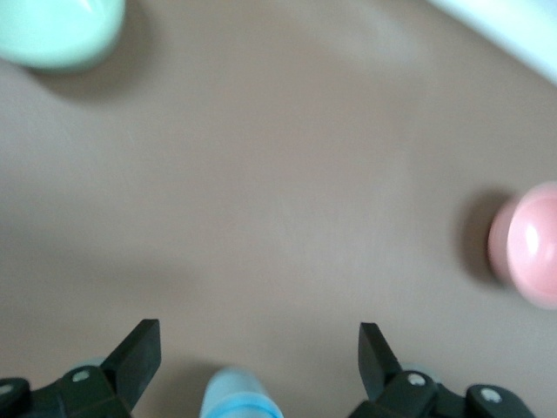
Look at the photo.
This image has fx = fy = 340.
With respect to the gripper tips, the lateral displacement of the paler blue plastic cup @ [236, 397] is 2.6 cm left.
The forward distance from the fingertips along the tool axis to the paler blue plastic cup @ [236, 397] is 10.0 cm.
To line the gripper up with the paler blue plastic cup @ [236, 397] in its own frame, it must move 9.7 cm down.
